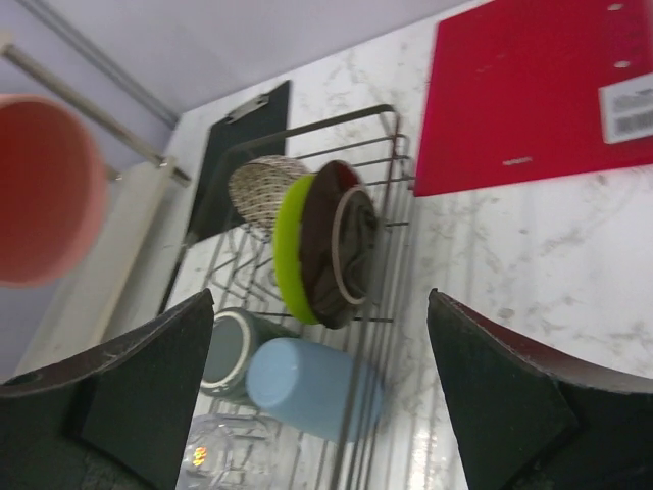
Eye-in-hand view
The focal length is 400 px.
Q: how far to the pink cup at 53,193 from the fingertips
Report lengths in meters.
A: About 0.160 meters straight-line.
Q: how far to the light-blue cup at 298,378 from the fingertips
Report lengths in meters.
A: About 0.156 meters straight-line.
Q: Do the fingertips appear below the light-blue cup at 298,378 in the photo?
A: No.
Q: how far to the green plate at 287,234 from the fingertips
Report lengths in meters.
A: About 0.200 meters straight-line.
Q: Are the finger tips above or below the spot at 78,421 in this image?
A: In the image, the finger tips are above the spot at 78,421.
